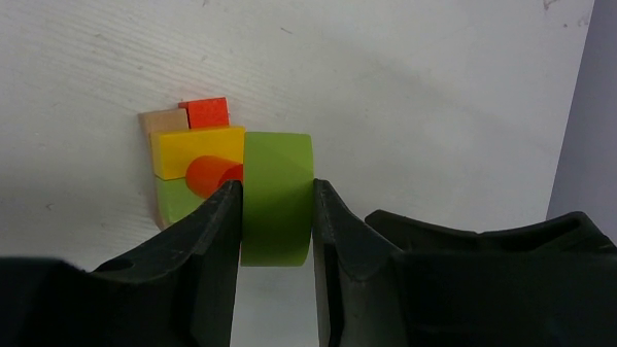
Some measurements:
Prompt: Reading the image from left to right, which do you come to first, the yellow block at column 175, row 149 or the green rounded block at column 278, row 165?
Response: The yellow block.

Prompt: A list sorted from nearest to farthest from the camera puts the red block at column 207, row 113 before the green rounded block at column 278, row 165. Is that order wrong or correct?
Response: Wrong.

Prompt: A puck slides from the red block at column 207, row 113 horizontally toward the right border of the image. Will it go over the image's central vertical line?
Response: Yes.

Prompt: The arm must reach the yellow block at column 175, row 149, starting from the green rounded block at column 278, row 165; which direction across the image is that, left or right?
Response: Left.

Prompt: Suppose a fan blew on the red block at column 207, row 113 from the side that faces the centre of the picture. Which way would it get pushed, right or left?
Response: Left.

